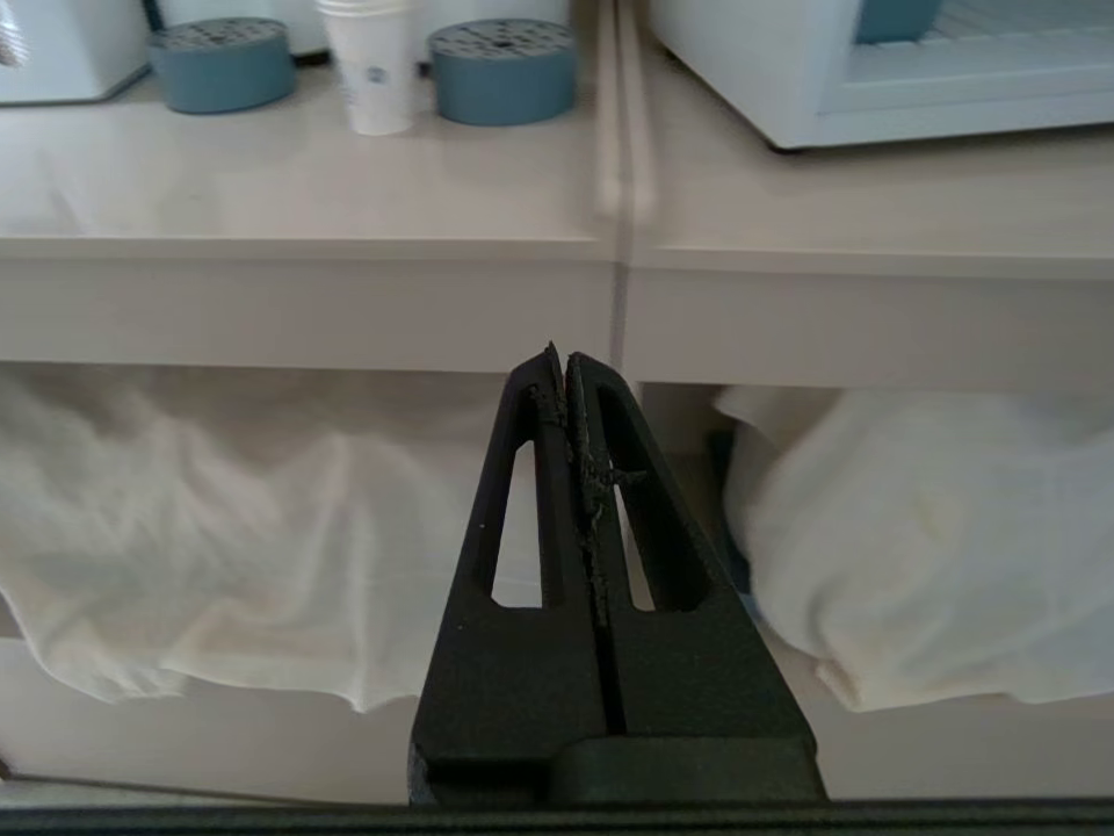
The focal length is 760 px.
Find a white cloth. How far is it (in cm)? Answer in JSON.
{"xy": [211, 512], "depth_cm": 77.6}
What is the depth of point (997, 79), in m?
0.482
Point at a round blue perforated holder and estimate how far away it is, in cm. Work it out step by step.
Pixel: (505, 62)
Edges: (433, 72), (577, 72)
Size in the image = 577 - 433 = 144 px
True size ≈ 11.1 cm
Distance = focal length · true size / size in the image = 760 · 11.1 / 144 = 58.6 cm
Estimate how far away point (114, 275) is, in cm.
48.7
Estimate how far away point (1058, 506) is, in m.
0.656
